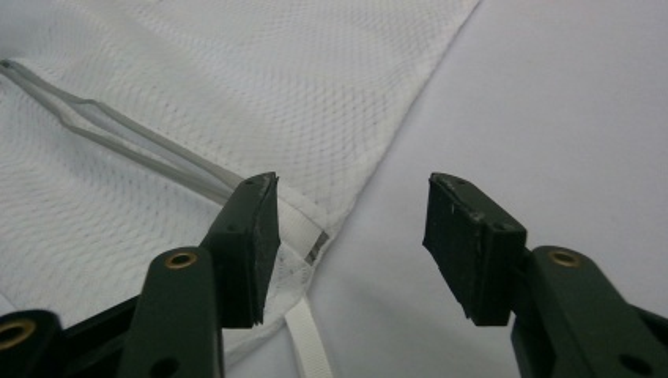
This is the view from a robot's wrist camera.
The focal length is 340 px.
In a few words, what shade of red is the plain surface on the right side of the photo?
It is not red; it is pale grey or white.
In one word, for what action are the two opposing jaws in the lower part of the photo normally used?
Gripping
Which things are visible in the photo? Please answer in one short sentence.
A white mesh fabric item with a grey-edged opening and a white strap lies on a pale surface, with two black gripper fingers in front.
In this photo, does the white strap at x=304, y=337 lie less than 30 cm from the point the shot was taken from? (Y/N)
Y
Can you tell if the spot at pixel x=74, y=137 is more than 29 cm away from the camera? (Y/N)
N
